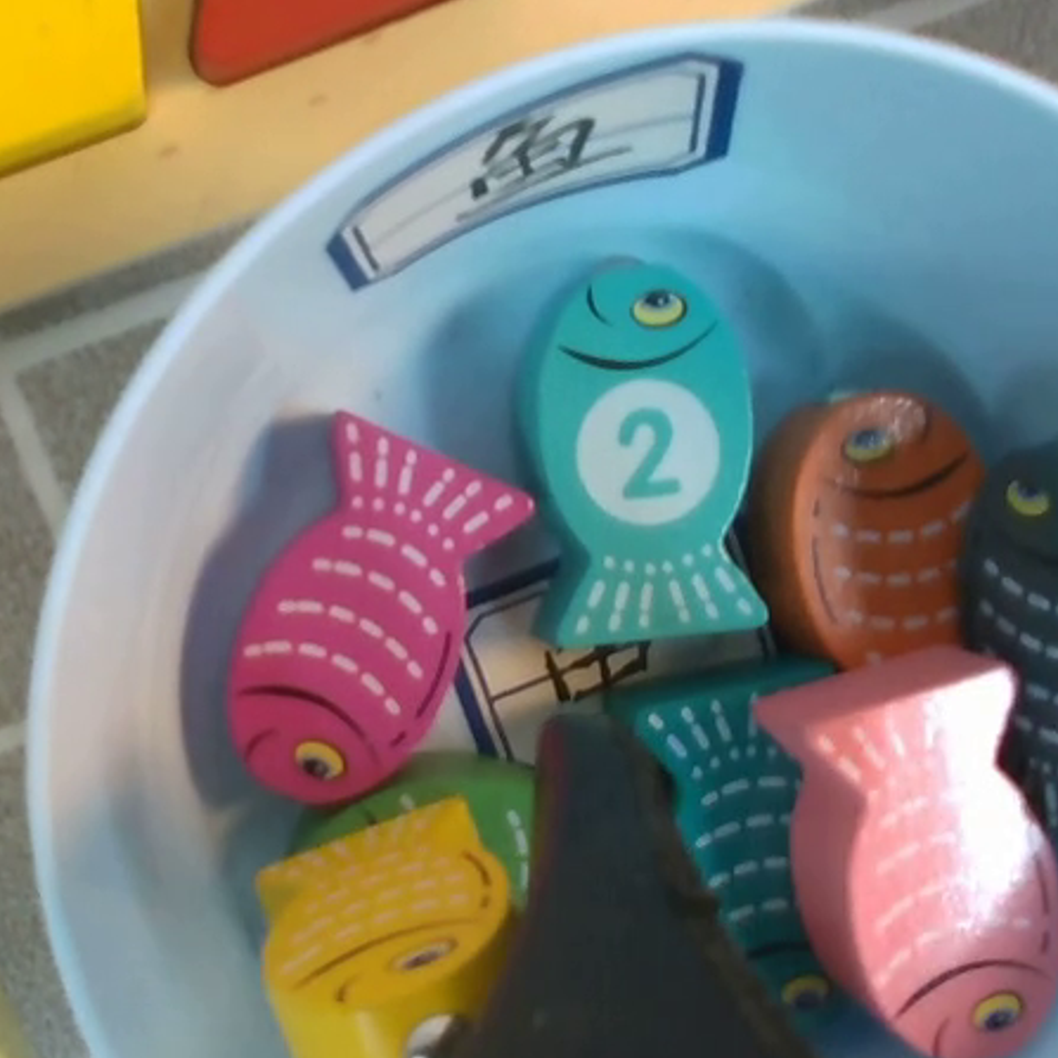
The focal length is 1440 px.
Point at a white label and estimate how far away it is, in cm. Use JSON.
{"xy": [533, 164], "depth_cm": 13.3}
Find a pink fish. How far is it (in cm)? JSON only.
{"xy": [912, 850], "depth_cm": 14.2}
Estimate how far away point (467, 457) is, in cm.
16.4
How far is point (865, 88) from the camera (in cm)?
12.4
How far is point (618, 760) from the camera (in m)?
0.103
